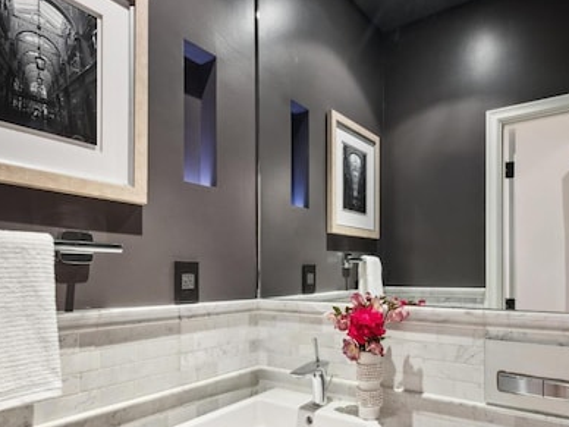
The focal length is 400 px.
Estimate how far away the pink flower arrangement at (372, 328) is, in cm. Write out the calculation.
Opposite edges: (333, 307), (421, 306)
Actual span ≈ 26.0 cm
Span in pixels = √((421 − 333)² + (307 − 306)²) = 88 px
Distance = focal length × actual span ÷ span in pixels = 400 × 26.0 ÷ 88 = 118.2 cm
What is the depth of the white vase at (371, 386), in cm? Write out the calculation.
Opposite edges: (369, 352), (369, 420)
Actual span ≈ 20.3 cm
Span in pixels = 420 − 352 = 68 px
Distance = focal length × actual span ÷ span in pixels = 400 × 20.3 ÷ 68 = 119.4 cm
